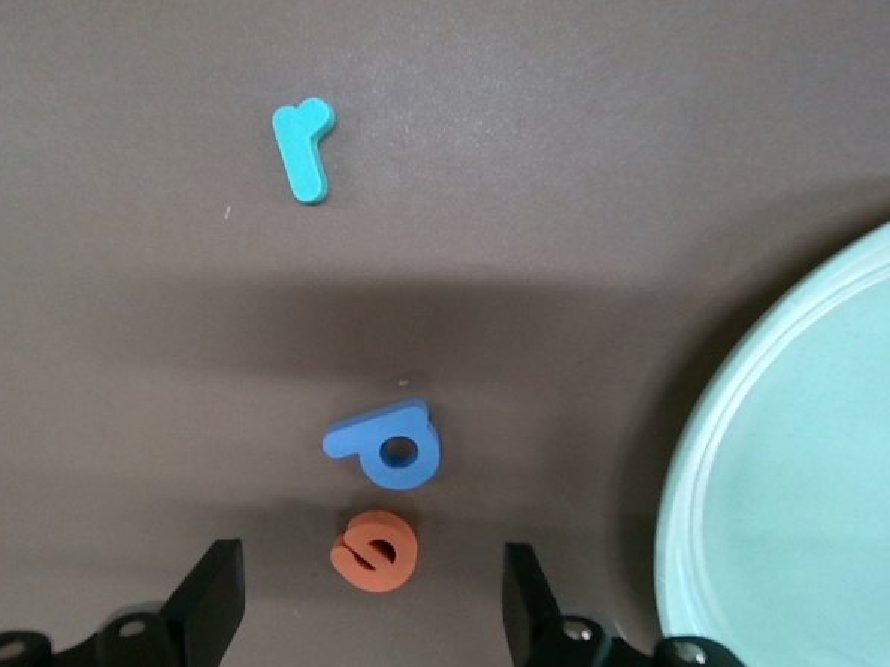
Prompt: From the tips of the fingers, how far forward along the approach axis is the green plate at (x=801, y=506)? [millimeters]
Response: 11 millimeters more.

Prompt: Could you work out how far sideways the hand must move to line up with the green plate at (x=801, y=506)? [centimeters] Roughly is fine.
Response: About 13 centimeters to the right, I think.

